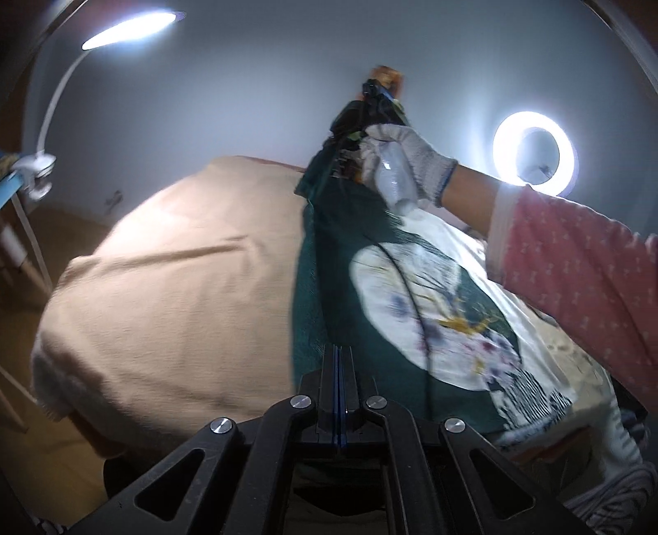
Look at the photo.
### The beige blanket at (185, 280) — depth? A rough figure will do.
20 centimetres.

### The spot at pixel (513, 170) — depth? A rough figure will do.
53 centimetres.

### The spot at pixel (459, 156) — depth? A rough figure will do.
58 centimetres.

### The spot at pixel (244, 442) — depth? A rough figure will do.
6 centimetres.

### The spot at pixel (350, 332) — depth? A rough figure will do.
22 centimetres.

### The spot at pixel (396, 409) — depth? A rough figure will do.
7 centimetres.

